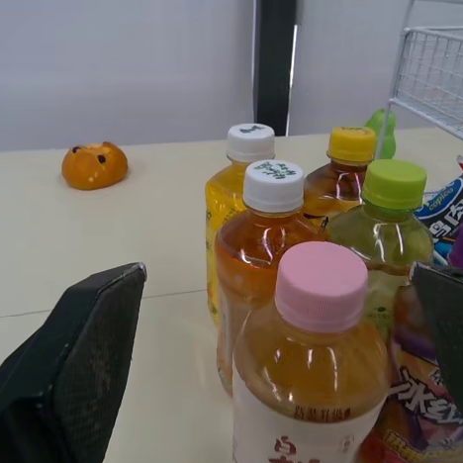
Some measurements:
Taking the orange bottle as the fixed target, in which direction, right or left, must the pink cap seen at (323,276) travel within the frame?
left
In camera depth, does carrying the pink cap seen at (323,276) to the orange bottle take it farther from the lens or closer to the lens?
farther
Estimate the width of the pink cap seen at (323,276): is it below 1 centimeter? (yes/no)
no
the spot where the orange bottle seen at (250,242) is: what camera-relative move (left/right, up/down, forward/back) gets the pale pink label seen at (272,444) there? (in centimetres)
left: 0.8 centimeters, up: 7.6 centimeters and forward: 4.8 centimeters
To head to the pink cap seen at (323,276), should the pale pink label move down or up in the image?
up
